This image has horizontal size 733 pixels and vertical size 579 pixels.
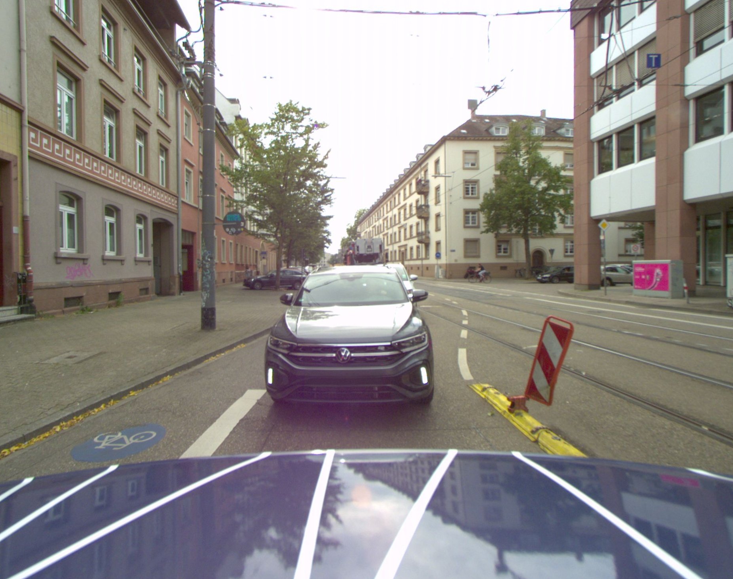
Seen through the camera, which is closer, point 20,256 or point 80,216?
point 20,256

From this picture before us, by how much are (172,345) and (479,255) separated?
36.7m

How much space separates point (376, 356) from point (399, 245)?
60.2 m

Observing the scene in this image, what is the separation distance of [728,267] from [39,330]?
1910 centimetres

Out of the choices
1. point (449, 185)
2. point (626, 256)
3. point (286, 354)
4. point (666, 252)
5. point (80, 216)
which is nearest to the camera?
point (286, 354)

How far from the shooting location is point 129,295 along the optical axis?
12.8 meters

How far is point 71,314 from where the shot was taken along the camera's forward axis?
31.3 ft

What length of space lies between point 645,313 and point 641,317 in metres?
1.60

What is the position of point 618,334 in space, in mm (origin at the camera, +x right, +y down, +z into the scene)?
(5696, 994, 8965)

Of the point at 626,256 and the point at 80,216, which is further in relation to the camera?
the point at 626,256

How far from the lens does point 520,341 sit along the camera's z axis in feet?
26.0

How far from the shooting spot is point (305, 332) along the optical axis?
12.9 ft

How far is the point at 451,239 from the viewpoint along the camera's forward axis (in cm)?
3952

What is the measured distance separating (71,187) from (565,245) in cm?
4376

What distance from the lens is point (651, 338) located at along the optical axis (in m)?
8.51

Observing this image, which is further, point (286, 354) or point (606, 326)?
point (606, 326)

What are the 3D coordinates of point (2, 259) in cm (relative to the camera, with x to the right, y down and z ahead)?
(-839, -67, 749)

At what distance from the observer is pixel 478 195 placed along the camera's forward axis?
130 ft

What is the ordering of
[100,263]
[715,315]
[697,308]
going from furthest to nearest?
[697,308] > [715,315] > [100,263]

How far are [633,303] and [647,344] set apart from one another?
8479mm

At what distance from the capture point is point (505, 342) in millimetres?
7836

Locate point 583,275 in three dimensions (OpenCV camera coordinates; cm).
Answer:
(1160, -81, 2084)

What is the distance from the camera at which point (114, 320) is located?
9.65 m
